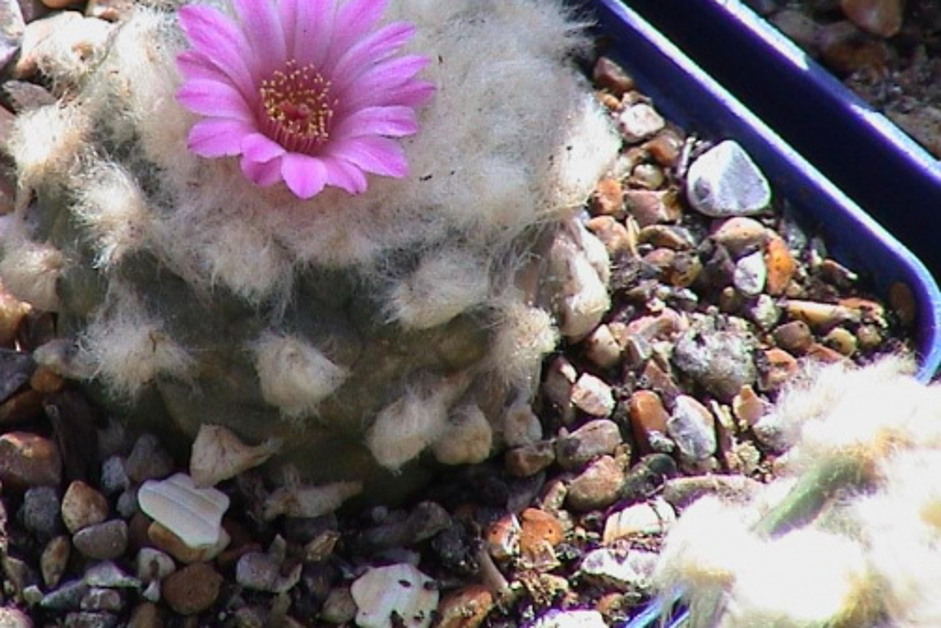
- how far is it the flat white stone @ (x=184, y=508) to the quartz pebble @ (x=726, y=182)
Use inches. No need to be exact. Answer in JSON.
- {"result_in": 3}
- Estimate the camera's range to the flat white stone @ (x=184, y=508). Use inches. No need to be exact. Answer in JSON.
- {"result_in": 11}
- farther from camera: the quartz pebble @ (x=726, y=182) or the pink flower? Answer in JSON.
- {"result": "quartz pebble"}
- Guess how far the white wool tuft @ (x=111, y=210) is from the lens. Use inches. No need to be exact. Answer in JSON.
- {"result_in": 11}
